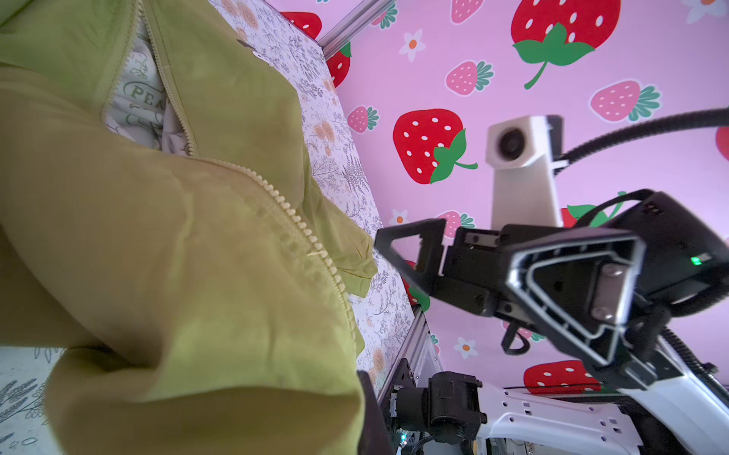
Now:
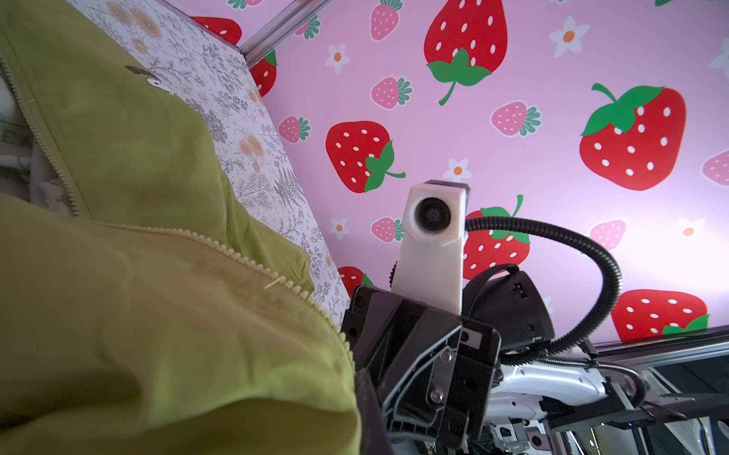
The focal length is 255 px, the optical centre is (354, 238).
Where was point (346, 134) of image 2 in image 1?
[415, 123]
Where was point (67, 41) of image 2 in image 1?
[196, 17]
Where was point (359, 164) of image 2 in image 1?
[426, 154]
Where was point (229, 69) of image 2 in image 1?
[309, 59]
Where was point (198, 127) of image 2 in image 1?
[289, 96]
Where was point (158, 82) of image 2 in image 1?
[260, 56]
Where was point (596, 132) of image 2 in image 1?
out of view
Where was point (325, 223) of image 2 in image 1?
[386, 214]
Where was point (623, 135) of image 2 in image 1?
out of view
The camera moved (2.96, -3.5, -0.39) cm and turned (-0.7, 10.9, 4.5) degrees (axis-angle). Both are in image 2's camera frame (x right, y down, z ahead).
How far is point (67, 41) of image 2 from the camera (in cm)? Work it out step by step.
In image 1: (196, 17)
Lens distortion: small, but non-square pixels can throw off triangulation
Depth ≈ 22.3 cm
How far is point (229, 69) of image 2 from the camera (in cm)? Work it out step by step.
In image 1: (309, 59)
Lens distortion: small, but non-square pixels can throw off triangulation
Depth ≈ 54.7 cm
